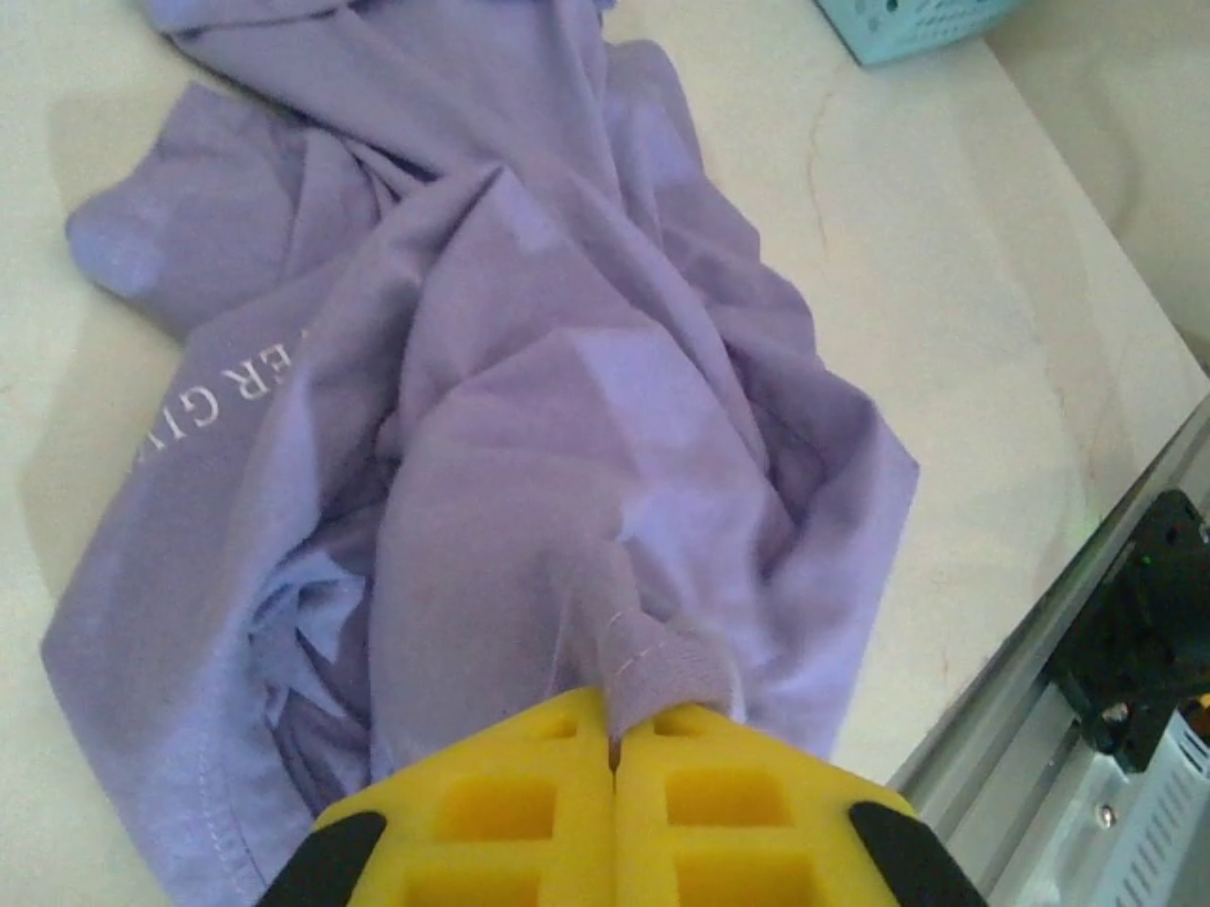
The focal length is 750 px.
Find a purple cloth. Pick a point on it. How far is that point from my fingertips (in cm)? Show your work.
Where the fingertips would meet: at (618, 728), depth ≈ 9.4 cm
Purple cloth: at (501, 443), depth ≈ 18.5 cm
Ahead = object depth − fingertip depth = 18.5 − 9.4 = 9.1 cm
Right of the fingertips ≈ -2.7 cm
Down from the fingertips ≈ -3.7 cm
Straight-line distance = √(ahead² + right² + down²) = √(9.1² + (-2.7)² + (-3.7)²) = 10.2 cm
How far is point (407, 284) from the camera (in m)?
0.198
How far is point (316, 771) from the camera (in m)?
0.210
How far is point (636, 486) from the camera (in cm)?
19.4
